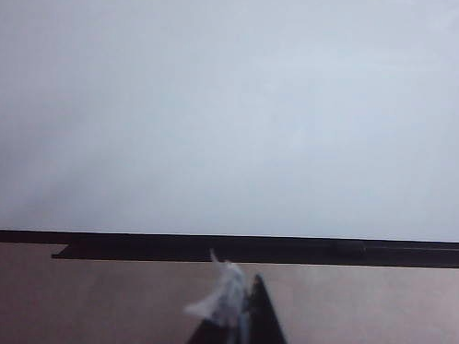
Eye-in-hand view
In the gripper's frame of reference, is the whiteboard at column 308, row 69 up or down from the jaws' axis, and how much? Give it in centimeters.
down by 7.0 centimeters
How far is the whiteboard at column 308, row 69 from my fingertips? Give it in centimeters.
approximately 32.3 centimeters
